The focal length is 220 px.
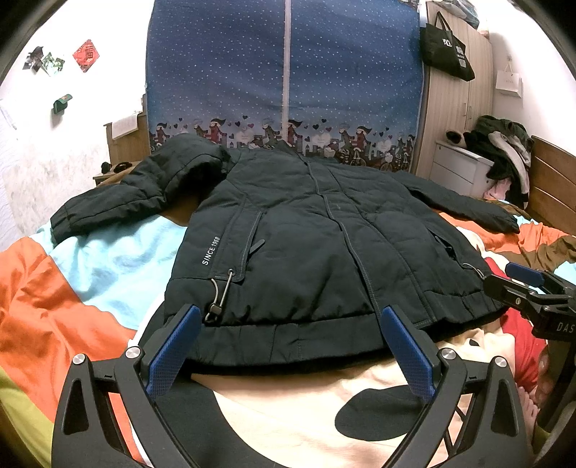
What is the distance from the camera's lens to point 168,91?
2.187 feet

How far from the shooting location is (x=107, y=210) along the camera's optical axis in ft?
0.868

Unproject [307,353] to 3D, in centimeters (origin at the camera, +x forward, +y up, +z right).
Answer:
(15.6, -8.5, 1.3)

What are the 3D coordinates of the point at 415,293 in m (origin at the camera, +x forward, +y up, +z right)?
(0.183, -0.047, 0.119)

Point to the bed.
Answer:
(90, 266)

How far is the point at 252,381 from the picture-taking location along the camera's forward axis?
0.161m

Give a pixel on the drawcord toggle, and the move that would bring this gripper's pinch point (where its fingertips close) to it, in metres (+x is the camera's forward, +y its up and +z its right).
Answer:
[216, 308], offset (0.038, -0.018, -0.059)

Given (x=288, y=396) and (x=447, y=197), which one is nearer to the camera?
(x=288, y=396)

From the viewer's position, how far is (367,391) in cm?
14.9

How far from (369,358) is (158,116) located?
105.9 centimetres

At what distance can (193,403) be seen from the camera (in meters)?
0.127

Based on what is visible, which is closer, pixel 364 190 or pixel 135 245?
pixel 135 245

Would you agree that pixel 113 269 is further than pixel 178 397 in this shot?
Yes

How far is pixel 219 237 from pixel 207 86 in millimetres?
856

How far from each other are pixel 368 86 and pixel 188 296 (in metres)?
1.214

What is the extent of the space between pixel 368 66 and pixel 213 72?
2.498 feet

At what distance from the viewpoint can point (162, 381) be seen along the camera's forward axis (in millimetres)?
63

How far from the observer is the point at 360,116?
97.0 cm

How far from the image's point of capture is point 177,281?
0.181m
